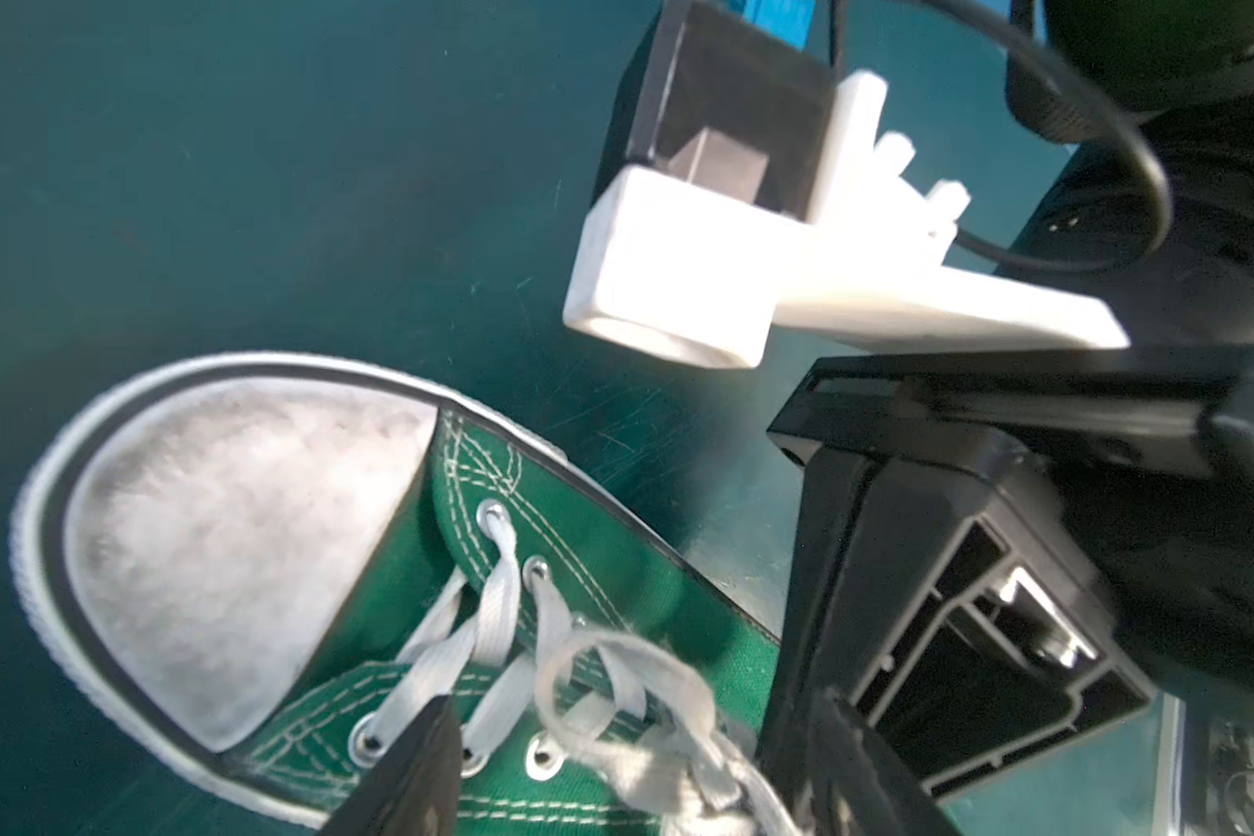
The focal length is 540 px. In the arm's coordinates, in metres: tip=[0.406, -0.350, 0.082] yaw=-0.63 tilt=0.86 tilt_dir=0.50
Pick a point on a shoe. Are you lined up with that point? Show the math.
Shoe: pixel (305, 548)
Spot straight below the gripper: (565, 674)
Error right in the picture ~ -0.053 m
Error up in the picture ~ 0.025 m
Picture right, in the arm's axes = (cos(yaw), sin(yaw)) = (cos(-0.63), sin(-0.63)) = (0.808, -0.589)
Picture up, in the arm's axes = (-sin(yaw), cos(yaw)) = (0.589, 0.808)
Move = error right * picture right + error up * picture up = -0.053 * (0.808, -0.589) + 0.025 * (0.589, 0.808) = (-0.028, 0.051) m
Goal = tip + move = (0.406, -0.350) + (-0.028, 0.051) = (0.378, -0.299) m
Length of the move = sqrt((-0.028)**2 + 0.051**2) = 0.058 m
Lined up (within 0.02 m)? 0.058 >= 0.02, so no
